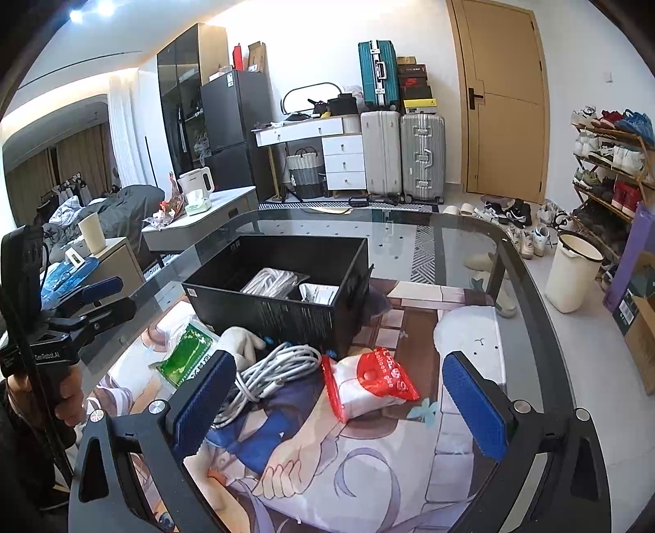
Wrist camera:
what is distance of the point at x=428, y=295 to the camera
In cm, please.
The camera is 29.6cm from the point at x=428, y=295.
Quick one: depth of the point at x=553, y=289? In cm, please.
It's roughly 78.2cm from the lens.
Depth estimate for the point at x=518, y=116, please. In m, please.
Roughly 1.460m.
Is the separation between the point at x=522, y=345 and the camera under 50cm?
Yes
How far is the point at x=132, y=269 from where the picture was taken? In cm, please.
I'd estimate 63.3cm.
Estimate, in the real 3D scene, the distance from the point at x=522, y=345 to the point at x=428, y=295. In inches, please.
I'd say 5.2in.
